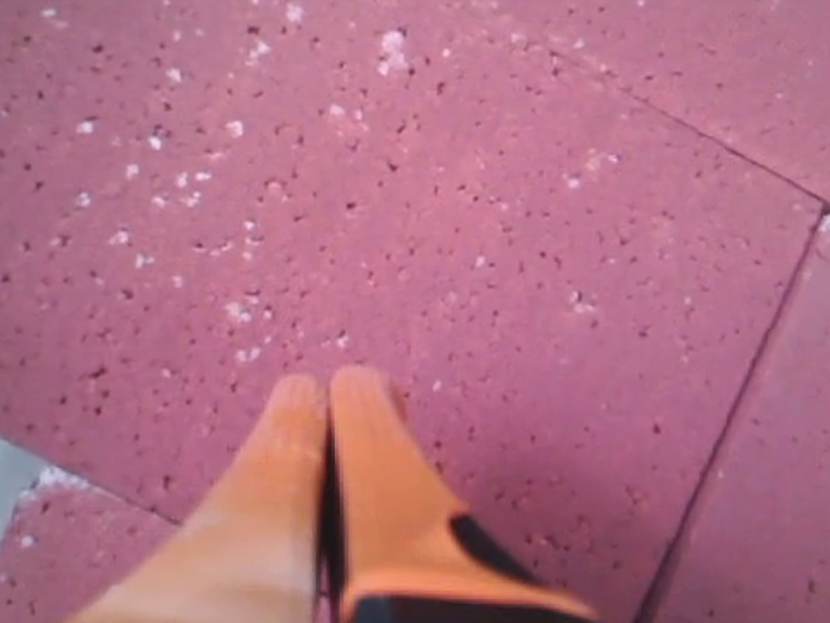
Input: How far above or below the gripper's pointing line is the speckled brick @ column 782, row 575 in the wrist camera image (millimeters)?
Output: down: 60 mm
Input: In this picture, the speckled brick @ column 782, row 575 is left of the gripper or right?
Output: right
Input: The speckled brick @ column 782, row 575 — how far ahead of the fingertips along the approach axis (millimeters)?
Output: 37 mm
